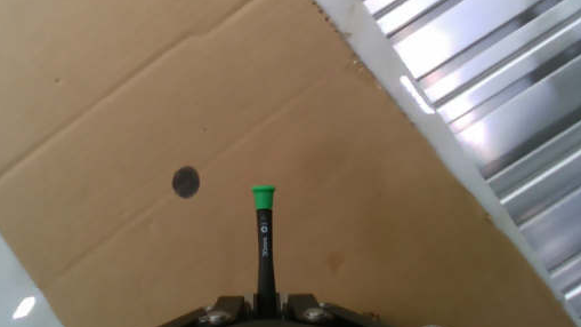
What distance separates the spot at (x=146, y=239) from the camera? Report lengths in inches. 14.8
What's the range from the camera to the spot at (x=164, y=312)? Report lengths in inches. 14.7
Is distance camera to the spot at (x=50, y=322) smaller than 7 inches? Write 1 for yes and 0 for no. 0
